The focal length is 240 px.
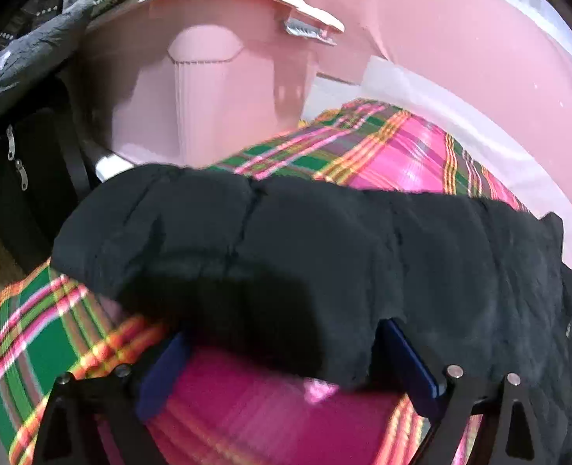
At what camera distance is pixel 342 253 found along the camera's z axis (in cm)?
10.0

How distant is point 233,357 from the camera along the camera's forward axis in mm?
89

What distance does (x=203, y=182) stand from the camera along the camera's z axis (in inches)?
4.52

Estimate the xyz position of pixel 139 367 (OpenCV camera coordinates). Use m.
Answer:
(-0.051, 0.045, 0.062)

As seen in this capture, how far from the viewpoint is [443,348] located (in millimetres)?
96

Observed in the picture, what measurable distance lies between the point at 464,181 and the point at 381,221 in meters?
0.353

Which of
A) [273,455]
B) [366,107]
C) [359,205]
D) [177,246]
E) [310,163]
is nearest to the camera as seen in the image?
[273,455]

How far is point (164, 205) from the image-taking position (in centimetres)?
10.3

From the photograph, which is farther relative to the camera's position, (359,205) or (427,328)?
(359,205)

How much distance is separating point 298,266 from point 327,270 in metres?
0.012

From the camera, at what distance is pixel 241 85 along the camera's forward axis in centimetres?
27.7

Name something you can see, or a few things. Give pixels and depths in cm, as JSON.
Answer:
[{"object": "pink plastic tub", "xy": [212, 81], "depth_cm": 23.5}]

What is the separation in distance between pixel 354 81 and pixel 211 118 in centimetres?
61.5

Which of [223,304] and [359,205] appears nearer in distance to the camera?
[223,304]

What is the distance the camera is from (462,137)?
1.763ft

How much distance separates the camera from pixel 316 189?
0.123 metres

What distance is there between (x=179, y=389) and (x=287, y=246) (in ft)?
0.248

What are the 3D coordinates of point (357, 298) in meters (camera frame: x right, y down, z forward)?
(0.029, 0.027, 0.093)
